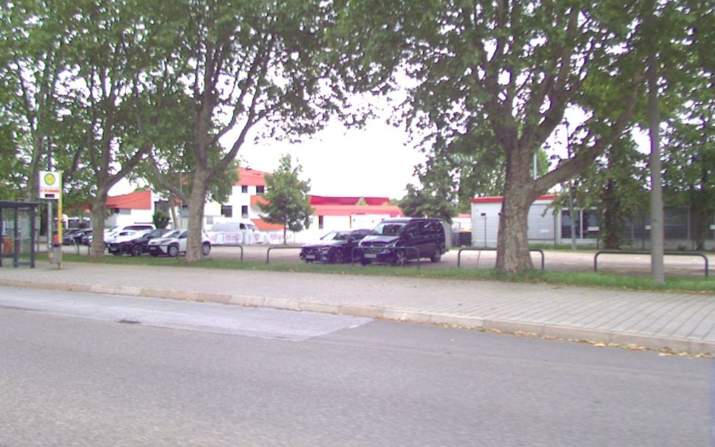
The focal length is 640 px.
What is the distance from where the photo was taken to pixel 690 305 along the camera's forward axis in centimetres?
1200

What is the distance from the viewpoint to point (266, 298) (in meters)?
13.5

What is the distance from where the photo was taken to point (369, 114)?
97.6ft

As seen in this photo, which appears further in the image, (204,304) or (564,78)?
(564,78)

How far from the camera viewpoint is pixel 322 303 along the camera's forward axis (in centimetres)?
1275

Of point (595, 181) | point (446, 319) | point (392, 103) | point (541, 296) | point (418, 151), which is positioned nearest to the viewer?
point (446, 319)

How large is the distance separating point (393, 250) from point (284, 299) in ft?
42.7

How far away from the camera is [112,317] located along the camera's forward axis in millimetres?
11451

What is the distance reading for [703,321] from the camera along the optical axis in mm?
10188

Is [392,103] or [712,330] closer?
[712,330]

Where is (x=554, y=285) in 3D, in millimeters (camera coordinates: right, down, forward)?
(4864, 1498, 16366)

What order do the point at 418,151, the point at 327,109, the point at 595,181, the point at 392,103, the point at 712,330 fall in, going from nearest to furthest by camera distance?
1. the point at 712,330
2. the point at 418,151
3. the point at 392,103
4. the point at 327,109
5. the point at 595,181

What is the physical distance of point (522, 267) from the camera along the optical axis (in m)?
19.0

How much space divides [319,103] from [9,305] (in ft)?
68.4

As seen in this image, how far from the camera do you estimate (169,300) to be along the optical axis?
13885 mm

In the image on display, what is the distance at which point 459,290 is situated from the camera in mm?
14280

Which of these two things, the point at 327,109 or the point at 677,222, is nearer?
the point at 327,109

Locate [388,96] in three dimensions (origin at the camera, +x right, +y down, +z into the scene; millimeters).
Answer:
(1165, -4824, 25363)

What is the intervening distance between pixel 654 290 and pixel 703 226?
77.3 feet

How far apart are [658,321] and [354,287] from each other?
6.58 metres

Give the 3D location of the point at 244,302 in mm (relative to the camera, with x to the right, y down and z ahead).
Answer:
(-2421, 1635, 13623)

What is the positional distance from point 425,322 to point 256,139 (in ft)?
52.5

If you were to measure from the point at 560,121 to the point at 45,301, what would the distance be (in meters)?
15.2
